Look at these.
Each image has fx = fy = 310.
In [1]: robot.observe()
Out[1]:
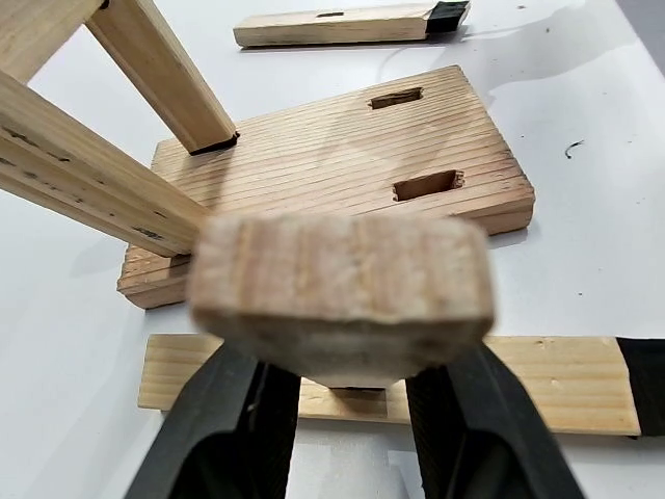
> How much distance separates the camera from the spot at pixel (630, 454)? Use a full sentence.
Seen from the camera, the spot at pixel (630, 454) lies at a depth of 0.111 m.
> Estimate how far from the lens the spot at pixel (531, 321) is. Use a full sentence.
The distance from the camera to the spot at pixel (531, 321) is 0.144 m.
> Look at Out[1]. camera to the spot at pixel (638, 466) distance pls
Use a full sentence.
The photo places the spot at pixel (638, 466) at a depth of 0.109 m.
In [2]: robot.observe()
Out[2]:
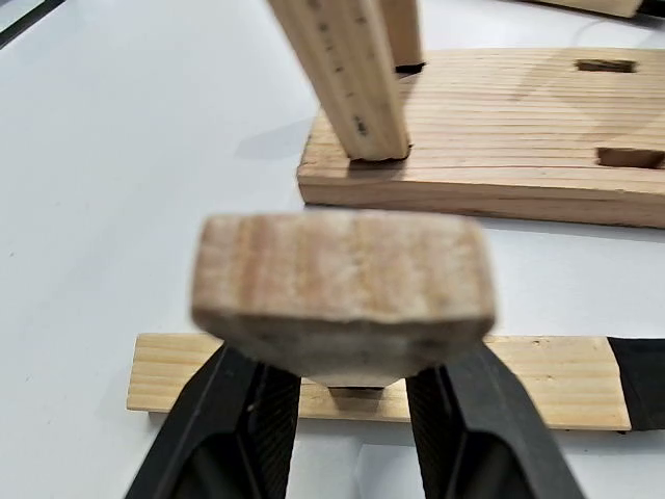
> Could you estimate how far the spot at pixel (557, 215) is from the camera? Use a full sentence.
The distance from the camera to the spot at pixel (557, 215) comes out to 0.168 m.
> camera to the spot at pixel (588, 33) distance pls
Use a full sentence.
The photo places the spot at pixel (588, 33) at a depth of 0.249 m.
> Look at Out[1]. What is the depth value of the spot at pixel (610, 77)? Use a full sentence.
Looking through the camera, the spot at pixel (610, 77) is about 0.217 m away.
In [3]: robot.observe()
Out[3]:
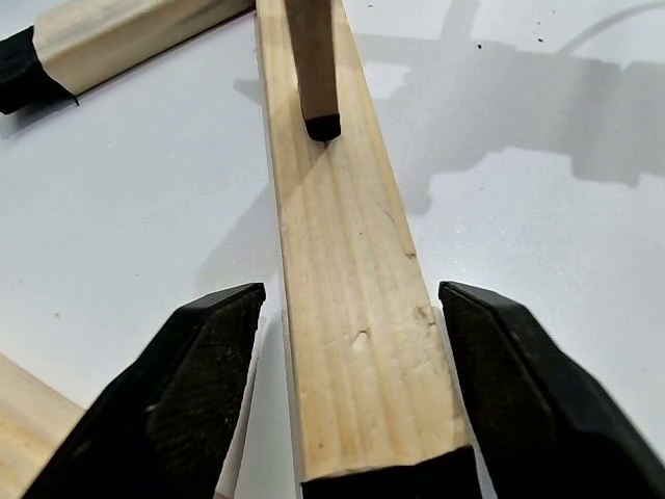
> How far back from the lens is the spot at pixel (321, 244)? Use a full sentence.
Measured from the camera, the spot at pixel (321, 244) is 0.097 m away.
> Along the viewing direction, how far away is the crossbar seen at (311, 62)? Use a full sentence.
From the viewpoint of this photo, the crossbar seen at (311, 62) is 0.096 m away.
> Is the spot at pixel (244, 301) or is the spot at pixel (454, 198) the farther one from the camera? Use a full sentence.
Of the pair the spot at pixel (244, 301) and the spot at pixel (454, 198), the one farther out is the spot at pixel (454, 198).
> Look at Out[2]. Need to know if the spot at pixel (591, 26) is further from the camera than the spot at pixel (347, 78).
yes
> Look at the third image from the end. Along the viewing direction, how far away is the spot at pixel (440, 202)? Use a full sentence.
Relative to the camera, the spot at pixel (440, 202) sits at a depth of 0.163 m.
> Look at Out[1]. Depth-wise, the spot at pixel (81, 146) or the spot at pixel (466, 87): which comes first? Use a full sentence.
Checking the spot at pixel (81, 146) against the spot at pixel (466, 87), the one with less depth is the spot at pixel (81, 146).
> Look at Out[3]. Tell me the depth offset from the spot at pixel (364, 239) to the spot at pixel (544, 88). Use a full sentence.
Compared with the spot at pixel (364, 239), the spot at pixel (544, 88) is farther from the lens by 0.043 m.
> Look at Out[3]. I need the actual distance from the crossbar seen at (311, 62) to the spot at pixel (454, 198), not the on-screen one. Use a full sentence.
The vector from the crossbar seen at (311, 62) to the spot at pixel (454, 198) has a length of 0.070 m.
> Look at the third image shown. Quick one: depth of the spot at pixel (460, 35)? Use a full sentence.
From where the picture was taken, the spot at pixel (460, 35) is about 0.158 m away.
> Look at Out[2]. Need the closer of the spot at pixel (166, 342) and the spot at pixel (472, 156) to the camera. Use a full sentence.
The spot at pixel (166, 342) and the spot at pixel (472, 156) differ in depth, and the closer of them is the spot at pixel (166, 342).
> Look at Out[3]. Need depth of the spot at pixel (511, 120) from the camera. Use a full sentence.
The distance from the camera to the spot at pixel (511, 120) is 0.135 m.
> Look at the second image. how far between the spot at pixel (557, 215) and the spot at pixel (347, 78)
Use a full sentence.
Between the spot at pixel (557, 215) and the spot at pixel (347, 78), the distance is 0.128 m.
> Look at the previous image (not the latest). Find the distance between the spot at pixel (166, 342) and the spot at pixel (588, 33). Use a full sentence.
Measured point to point, the spot at pixel (166, 342) and the spot at pixel (588, 33) are 0.371 m apart.
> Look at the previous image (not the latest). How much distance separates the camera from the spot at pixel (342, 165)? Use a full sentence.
The distance between the lens and the spot at pixel (342, 165) is 0.183 m.
